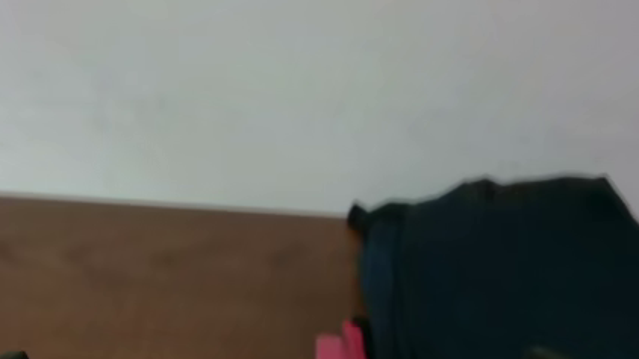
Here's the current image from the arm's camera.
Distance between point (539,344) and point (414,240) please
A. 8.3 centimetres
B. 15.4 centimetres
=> B.
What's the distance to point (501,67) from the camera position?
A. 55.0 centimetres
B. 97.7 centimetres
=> A.
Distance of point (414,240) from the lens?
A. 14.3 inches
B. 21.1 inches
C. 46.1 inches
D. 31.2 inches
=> B.
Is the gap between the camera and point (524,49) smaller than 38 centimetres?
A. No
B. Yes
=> A.
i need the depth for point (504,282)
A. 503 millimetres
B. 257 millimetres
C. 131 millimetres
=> A.
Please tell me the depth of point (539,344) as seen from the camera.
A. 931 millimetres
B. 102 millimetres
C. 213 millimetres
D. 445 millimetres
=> D.
